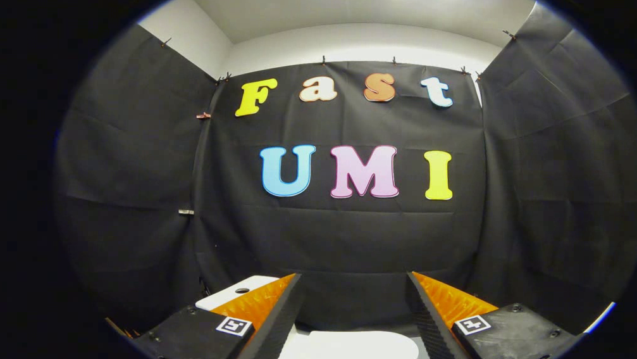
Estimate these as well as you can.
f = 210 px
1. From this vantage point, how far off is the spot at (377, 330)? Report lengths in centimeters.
84.7 cm
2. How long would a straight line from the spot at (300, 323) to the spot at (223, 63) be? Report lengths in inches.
108.2 in
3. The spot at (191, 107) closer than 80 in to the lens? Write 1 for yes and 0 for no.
1
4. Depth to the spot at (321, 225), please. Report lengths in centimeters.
101.6 cm
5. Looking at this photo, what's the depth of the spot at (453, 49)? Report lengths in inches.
52.5 in
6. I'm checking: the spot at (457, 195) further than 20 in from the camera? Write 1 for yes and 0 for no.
1
